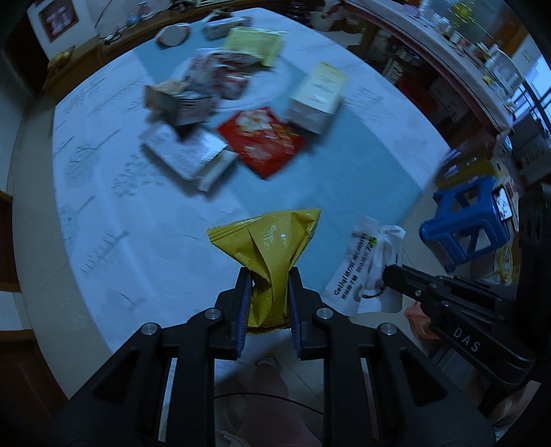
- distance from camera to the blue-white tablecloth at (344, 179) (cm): 25.4
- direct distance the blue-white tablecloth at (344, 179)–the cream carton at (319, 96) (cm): 11.8
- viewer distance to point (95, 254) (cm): 20.5
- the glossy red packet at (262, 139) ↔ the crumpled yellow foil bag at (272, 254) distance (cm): 18.7
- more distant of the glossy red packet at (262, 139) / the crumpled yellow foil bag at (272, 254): glossy red packet
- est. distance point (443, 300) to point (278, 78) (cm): 37.8
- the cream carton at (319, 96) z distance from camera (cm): 24.5
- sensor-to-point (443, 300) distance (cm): 8.9
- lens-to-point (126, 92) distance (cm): 28.3
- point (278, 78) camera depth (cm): 31.0
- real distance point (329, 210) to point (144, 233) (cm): 22.2
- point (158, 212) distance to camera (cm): 22.9
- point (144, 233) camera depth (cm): 22.0
